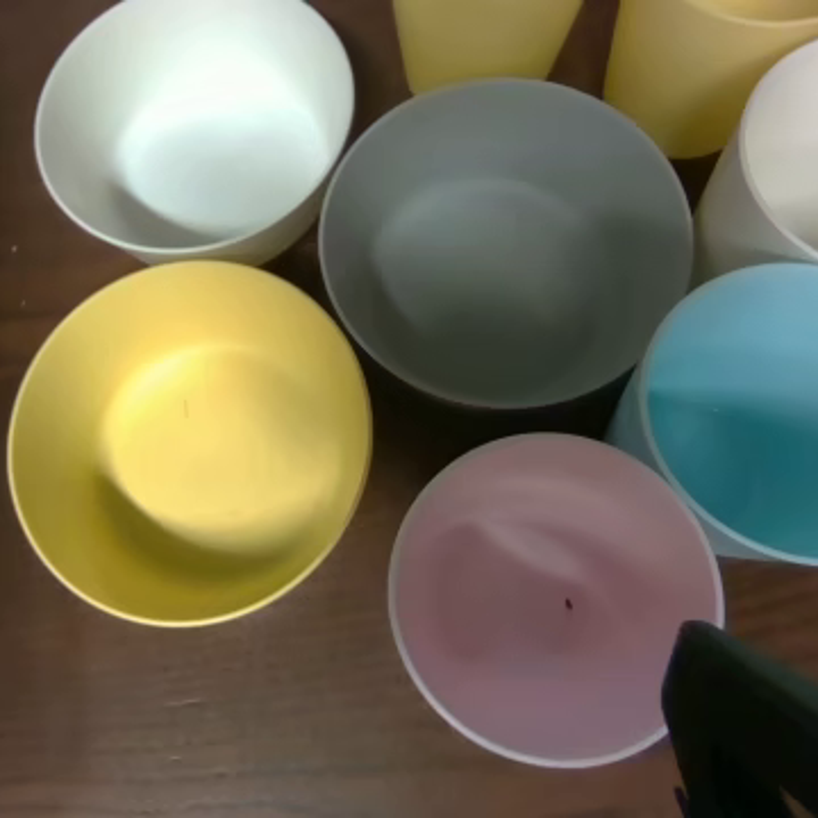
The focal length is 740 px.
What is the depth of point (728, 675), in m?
0.08
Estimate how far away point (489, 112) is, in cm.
26.4
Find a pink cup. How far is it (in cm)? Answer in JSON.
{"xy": [553, 569], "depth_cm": 24.8}
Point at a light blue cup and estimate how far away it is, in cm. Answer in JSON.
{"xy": [800, 416], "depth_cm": 23.1}
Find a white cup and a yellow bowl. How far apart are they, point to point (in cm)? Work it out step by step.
White cup: pixel (196, 110), depth ≈ 31.6 cm
Yellow bowl: pixel (189, 441), depth ≈ 27.8 cm
Difference across the image ≈ 14.1 cm
Depth difference = 31.6 - 27.8 = 3.8 cm
Distance = √(difference across the image² + depth difference²) = √(14.1² + 3.8²) = 14.6 cm
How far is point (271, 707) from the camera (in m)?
0.25
